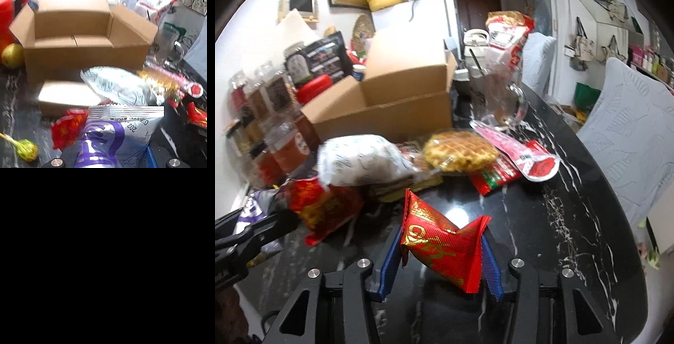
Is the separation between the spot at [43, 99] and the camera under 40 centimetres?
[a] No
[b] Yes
b
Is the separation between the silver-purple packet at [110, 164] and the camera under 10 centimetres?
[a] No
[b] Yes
b
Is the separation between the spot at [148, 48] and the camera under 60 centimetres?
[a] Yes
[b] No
a
